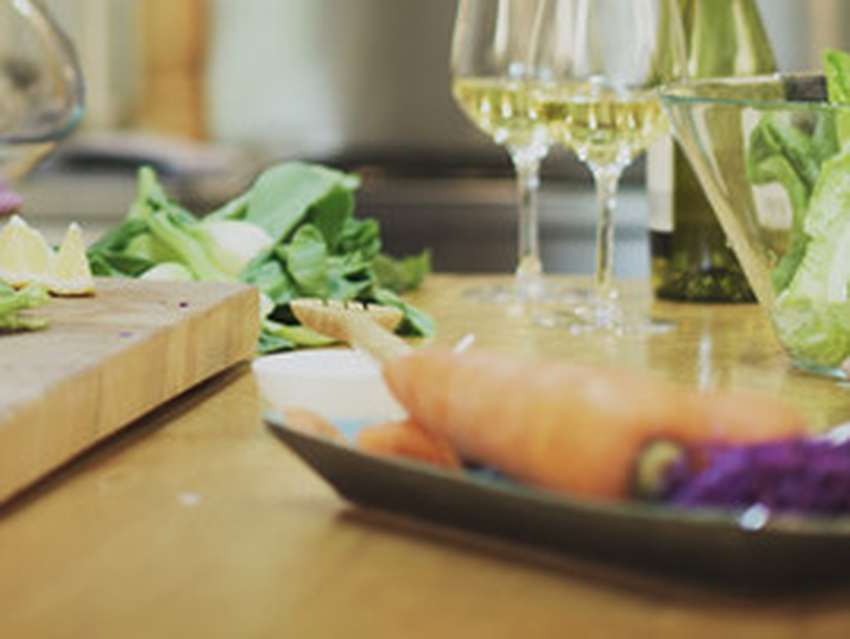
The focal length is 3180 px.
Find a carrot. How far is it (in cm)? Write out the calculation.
Position in the image: (570, 415)
Opposite edges: (396, 397), (797, 434)
Size in pixels = √((797 - 396)² + (434 - 397)²) = 403 px
Physical size ≈ 15.5 cm
Distance = focal length × physical size / size in pixels = 3180 × 15.5 / 403 = 122.3 cm
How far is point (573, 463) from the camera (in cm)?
121.6
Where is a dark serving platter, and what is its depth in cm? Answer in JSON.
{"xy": [665, 526], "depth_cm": 117.9}
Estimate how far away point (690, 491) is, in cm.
118.8
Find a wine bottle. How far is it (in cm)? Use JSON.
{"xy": [706, 55], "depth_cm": 204.1}
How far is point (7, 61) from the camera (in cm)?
224.1
